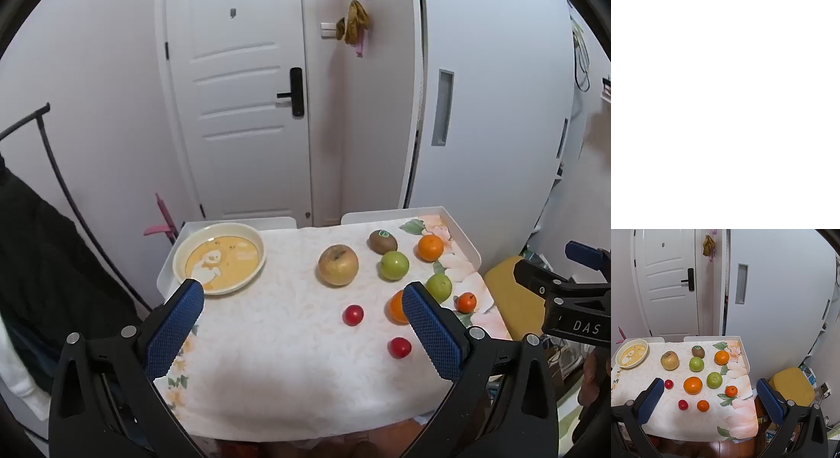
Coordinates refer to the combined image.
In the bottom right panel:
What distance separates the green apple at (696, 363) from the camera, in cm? 37.6
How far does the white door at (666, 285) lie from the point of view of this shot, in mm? 1049
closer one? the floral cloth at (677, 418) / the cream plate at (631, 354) floral cloth
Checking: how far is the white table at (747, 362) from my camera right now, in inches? 15.5
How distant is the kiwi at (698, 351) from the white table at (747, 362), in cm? 19.5
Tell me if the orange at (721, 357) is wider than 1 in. yes
